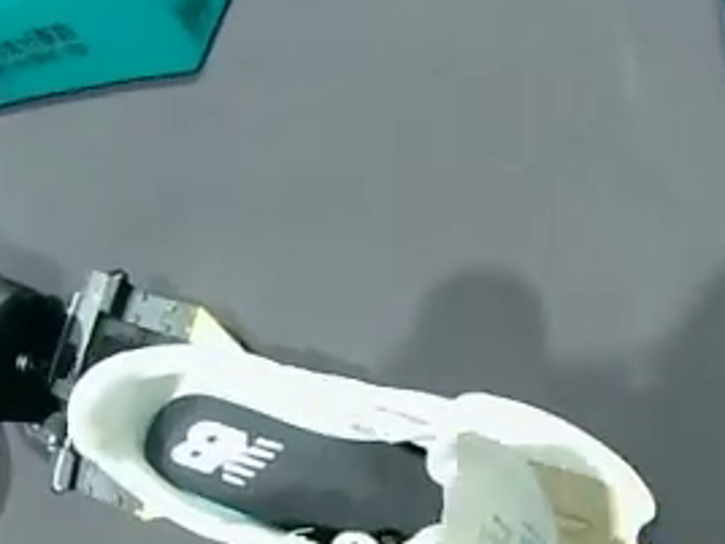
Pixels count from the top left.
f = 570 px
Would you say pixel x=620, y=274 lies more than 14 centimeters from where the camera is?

yes

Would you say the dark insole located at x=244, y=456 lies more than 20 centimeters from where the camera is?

yes

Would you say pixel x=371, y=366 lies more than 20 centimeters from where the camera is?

yes

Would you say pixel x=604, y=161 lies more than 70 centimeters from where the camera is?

no

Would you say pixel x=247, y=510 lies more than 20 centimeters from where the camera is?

yes

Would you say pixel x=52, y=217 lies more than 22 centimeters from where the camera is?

yes

